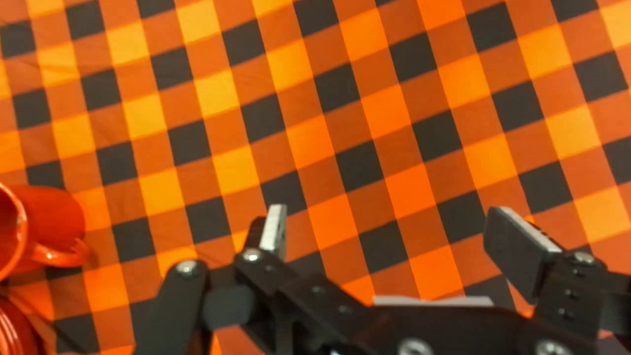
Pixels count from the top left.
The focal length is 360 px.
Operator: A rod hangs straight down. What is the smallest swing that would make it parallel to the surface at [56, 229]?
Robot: About 7°
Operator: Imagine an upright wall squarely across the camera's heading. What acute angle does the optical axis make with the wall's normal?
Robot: About 84°
